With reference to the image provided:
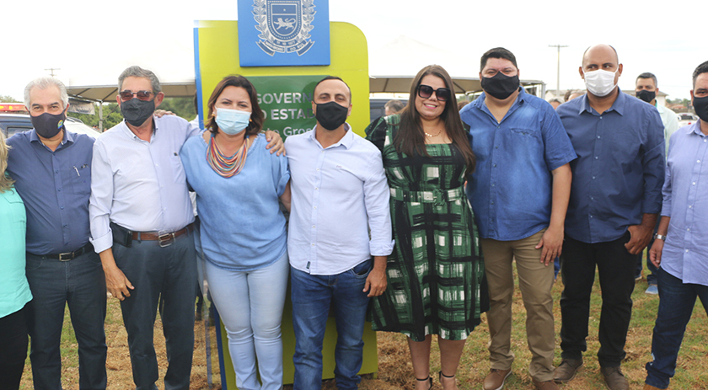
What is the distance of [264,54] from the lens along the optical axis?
3.22 m

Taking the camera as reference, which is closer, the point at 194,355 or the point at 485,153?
the point at 485,153

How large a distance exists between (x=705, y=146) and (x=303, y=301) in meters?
2.44

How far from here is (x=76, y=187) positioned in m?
2.78

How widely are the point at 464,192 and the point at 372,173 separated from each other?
0.65m

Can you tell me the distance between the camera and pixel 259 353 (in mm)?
2999

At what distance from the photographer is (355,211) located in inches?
111

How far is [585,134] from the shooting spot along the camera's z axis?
3.33 metres

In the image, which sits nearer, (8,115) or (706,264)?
(706,264)

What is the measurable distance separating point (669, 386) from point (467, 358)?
1377 mm

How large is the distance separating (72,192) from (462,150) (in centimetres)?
221

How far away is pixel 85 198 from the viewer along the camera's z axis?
2.79m

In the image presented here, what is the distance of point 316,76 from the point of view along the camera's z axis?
10.9 ft

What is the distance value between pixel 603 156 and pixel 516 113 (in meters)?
0.65

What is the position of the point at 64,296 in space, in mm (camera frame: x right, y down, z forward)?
(-1650, 576, 2825)

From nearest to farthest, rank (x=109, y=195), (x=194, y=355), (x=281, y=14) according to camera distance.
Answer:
(x=109, y=195), (x=281, y=14), (x=194, y=355)

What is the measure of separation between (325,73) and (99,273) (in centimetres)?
186

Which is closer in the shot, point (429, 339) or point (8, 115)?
point (429, 339)

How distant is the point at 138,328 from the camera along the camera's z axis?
290 centimetres

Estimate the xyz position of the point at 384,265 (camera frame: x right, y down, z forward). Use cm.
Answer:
(17, 40, 287)

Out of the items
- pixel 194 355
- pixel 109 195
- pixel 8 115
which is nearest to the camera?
pixel 109 195

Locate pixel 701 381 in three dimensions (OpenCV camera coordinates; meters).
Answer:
(2.46, 1.33, 3.69)

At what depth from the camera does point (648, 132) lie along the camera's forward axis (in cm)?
332
